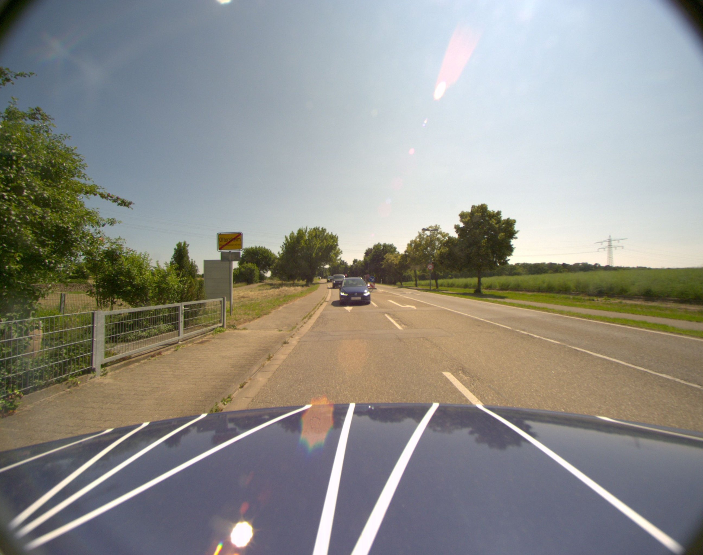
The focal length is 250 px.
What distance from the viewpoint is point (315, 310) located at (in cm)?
1232

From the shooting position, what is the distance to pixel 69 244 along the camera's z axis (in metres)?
3.21

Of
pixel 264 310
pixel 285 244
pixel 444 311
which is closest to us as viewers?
pixel 444 311

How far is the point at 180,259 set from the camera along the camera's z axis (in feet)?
23.3

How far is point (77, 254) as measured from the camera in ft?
11.6

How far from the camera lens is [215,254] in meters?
8.79

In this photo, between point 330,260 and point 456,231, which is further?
point 330,260

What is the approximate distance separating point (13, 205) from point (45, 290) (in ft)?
3.55

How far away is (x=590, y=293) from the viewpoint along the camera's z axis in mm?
20970

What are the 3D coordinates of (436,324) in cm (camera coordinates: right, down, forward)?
(282, 149, 833)

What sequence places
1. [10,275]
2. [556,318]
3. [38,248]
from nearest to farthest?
[10,275] → [38,248] → [556,318]

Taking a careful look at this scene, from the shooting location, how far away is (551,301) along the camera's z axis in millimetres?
17797

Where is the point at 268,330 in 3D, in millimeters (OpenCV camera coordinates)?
(-2725, 1602, 7930)

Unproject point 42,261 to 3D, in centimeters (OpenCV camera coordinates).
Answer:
(-406, -25, 323)

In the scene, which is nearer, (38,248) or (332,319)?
(38,248)

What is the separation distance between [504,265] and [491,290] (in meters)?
6.82

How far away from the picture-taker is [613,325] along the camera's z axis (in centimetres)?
721

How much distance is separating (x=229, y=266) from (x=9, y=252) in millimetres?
7881

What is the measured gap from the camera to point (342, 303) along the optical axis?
1366cm

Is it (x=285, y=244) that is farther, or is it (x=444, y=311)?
(x=285, y=244)

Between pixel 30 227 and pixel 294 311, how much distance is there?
9.56 m

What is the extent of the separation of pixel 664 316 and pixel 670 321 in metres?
1.66

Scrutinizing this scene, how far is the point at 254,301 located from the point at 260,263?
66293 millimetres
